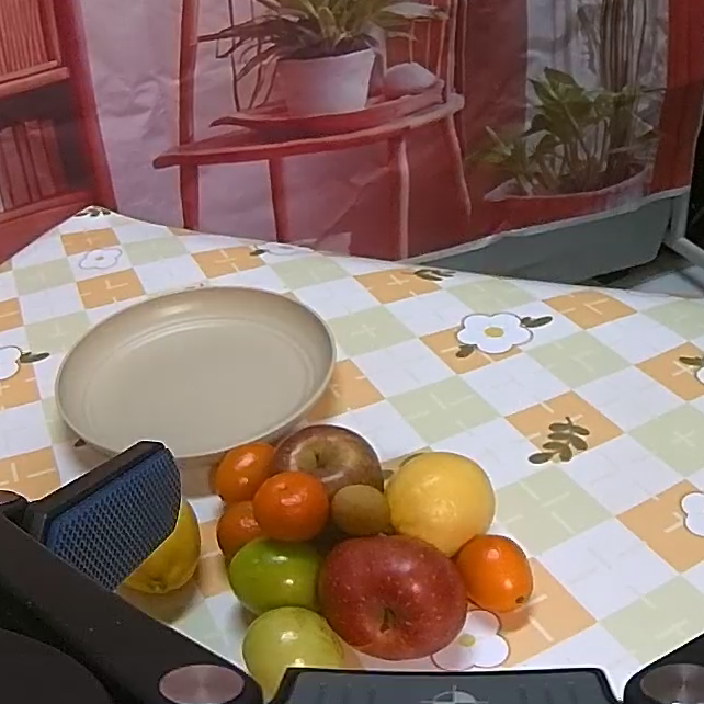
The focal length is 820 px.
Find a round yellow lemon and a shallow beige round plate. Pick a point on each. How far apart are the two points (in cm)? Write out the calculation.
Round yellow lemon: pixel (441, 503), depth ≈ 39.9 cm
Shallow beige round plate: pixel (197, 372), depth ≈ 56.6 cm
Difference in the image plane ≈ 17.9 cm
Depth difference = 56.6 - 39.9 = 16.7 cm
Distance = √(difference in the image plane² + depth difference²) = √(17.9² + 16.7²) = 24.5 cm
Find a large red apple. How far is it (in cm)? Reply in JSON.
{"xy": [392, 593], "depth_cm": 34.6}
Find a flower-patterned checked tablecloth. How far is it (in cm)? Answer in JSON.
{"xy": [702, 421], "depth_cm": 51.8}
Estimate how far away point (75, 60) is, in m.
0.92
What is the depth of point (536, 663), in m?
0.36
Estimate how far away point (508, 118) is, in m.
1.28
